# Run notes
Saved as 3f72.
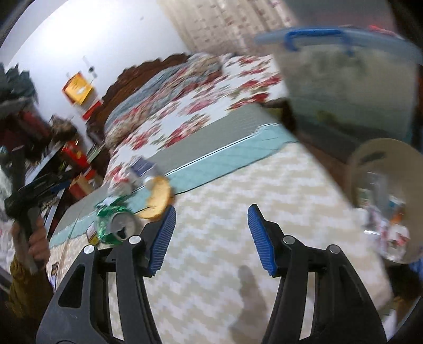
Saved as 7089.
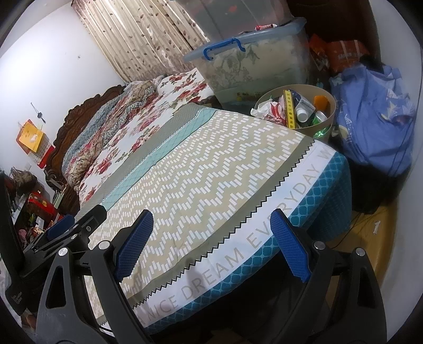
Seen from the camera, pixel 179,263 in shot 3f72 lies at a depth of 19 centimeters.
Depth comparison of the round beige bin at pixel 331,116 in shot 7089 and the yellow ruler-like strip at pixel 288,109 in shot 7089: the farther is the yellow ruler-like strip.
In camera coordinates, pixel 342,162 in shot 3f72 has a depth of 39 centimeters.
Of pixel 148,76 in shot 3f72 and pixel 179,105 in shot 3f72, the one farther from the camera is pixel 148,76 in shot 3f72.
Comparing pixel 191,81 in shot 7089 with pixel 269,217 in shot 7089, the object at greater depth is pixel 191,81 in shot 7089.
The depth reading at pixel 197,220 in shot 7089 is 24 centimeters.
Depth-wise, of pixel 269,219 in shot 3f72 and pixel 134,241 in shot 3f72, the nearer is pixel 134,241 in shot 3f72.
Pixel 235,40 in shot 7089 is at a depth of 36 centimeters.
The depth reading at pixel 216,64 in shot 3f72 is 119 centimeters.
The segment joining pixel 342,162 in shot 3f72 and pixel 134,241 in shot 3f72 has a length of 56 centimeters.
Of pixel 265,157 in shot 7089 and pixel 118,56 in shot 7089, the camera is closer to pixel 265,157 in shot 7089.
